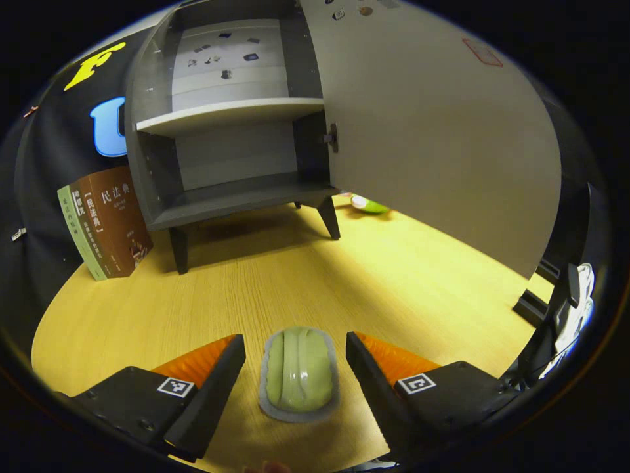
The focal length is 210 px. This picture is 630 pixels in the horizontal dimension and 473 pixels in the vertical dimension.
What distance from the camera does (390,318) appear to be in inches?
9.76

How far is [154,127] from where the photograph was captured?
0.757ft

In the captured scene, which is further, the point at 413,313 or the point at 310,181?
the point at 310,181

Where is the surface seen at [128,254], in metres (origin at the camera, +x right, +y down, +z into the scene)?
(-0.445, 0.048, 0.358)

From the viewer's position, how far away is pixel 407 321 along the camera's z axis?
24.0cm

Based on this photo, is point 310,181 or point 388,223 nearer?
point 310,181

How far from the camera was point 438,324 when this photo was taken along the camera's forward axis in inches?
8.86

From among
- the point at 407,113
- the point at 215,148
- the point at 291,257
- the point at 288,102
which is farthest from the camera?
the point at 215,148

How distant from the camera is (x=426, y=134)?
6.63 inches

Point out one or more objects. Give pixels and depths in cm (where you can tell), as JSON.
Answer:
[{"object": "dark stand", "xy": [533, 307]}, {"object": "wooden table", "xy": [279, 282], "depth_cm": 32.8}, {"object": "grey cabinet", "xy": [230, 124], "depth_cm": 41.1}]

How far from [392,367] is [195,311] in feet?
0.94

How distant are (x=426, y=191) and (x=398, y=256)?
0.21 meters

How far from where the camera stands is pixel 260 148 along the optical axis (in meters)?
0.52

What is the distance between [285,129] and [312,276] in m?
0.46

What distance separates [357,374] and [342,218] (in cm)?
47.4

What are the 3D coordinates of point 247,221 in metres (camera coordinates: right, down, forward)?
(-0.189, -0.050, 0.569)

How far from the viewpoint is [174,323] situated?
0.23 metres

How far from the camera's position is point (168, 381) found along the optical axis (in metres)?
0.06
